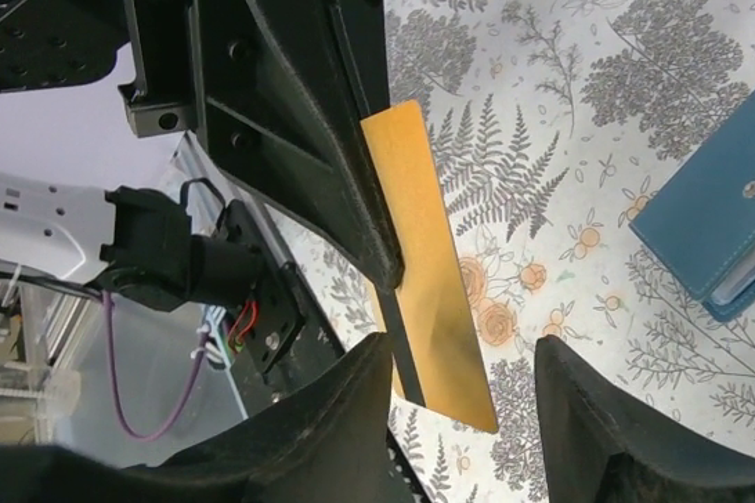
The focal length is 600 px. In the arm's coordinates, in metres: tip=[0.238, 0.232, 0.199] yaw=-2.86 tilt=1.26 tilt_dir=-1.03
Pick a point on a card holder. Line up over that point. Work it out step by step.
Card holder: at (747, 217)
Spot straight below the gripper: (472, 347)
Offset right in the picture ~ 0.034 m
Offset up in the picture ~ 0.071 m
Picture right, in the arm's axes = (cos(yaw), sin(yaw)) = (cos(-2.86), sin(-2.86)) = (-0.961, -0.278)
Picture up, in the arm's axes = (-sin(yaw), cos(yaw)) = (0.278, -0.961)
Move = offset right * picture right + offset up * picture up = 0.034 * (-0.961, -0.278) + 0.071 * (0.278, -0.961) = (-0.013, -0.078) m
New position = tip + move = (0.238, 0.232) + (-0.013, -0.078) = (0.225, 0.154) m
Distance to move = sqrt((-0.013)**2 + (-0.078)**2) = 0.079 m
Already lined up (within 0.02 m)? 0.079 >= 0.02, so no
